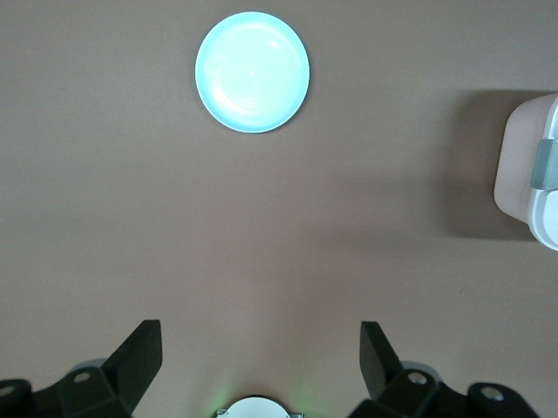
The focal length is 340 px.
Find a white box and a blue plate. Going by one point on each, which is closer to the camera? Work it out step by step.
White box: at (527, 173), depth ≈ 47.9 cm
Blue plate: at (253, 72), depth ≈ 55.5 cm
Depths: 47.9 < 55.5
Answer: white box
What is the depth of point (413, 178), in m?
0.591
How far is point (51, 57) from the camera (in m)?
0.564
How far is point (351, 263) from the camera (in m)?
0.630
